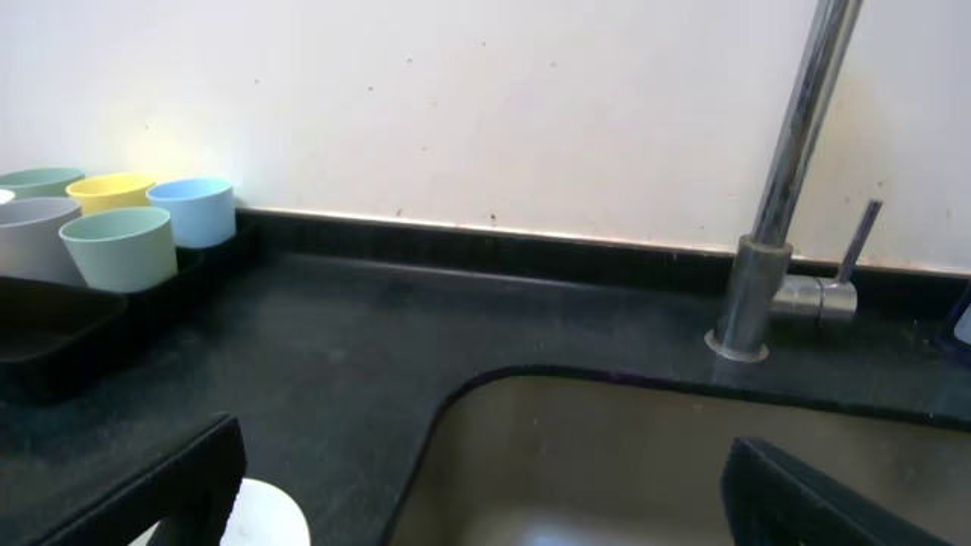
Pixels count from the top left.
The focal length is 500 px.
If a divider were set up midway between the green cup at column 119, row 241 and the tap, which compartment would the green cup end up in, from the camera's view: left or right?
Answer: left
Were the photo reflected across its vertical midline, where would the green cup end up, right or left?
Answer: right
